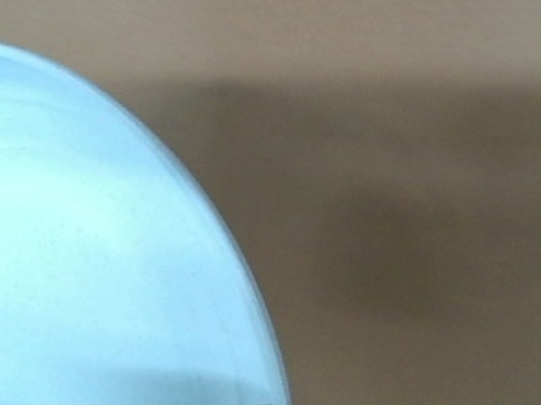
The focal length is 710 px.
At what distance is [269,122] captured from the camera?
0.345 metres

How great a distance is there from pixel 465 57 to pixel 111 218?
18.5 centimetres

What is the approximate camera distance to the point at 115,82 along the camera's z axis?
38.0cm

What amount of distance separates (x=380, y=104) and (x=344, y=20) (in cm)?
4.2

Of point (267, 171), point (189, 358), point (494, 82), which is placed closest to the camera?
point (189, 358)

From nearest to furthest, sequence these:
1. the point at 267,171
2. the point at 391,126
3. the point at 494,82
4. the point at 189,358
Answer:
1. the point at 189,358
2. the point at 494,82
3. the point at 391,126
4. the point at 267,171

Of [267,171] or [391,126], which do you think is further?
[267,171]

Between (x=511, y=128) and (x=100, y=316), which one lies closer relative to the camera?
(x=100, y=316)

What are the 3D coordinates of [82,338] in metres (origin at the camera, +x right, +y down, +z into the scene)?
(-0.048, 0.035, 0.187)

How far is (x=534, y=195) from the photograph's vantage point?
0.296 meters

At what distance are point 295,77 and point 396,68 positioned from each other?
0.050 m

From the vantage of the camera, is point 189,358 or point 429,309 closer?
point 189,358

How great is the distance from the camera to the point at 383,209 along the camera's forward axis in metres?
0.327

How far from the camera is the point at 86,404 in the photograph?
0.190 metres

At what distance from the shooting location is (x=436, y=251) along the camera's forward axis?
32.0 centimetres

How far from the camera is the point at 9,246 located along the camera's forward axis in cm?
19.0

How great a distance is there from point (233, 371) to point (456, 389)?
0.191m

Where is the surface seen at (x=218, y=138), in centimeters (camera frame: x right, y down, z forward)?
(-2.5, -3.2, 35.9)

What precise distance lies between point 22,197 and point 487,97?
19.8 cm

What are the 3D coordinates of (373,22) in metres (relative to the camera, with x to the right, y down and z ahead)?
(0.046, -0.081, 0.312)

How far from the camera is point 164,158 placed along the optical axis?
154mm

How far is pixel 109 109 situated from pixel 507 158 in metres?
0.194

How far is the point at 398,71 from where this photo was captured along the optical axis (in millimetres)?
312
